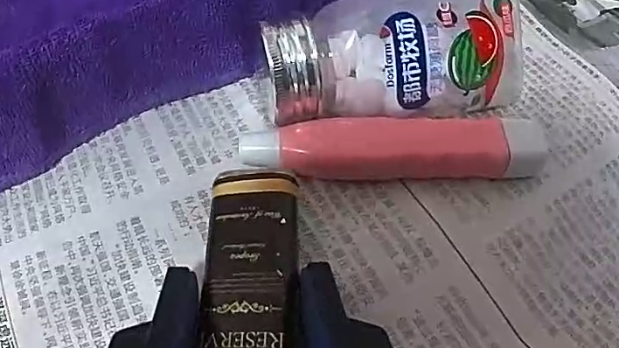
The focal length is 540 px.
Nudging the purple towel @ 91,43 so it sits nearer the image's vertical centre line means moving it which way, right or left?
right

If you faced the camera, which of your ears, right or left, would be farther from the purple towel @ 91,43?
left

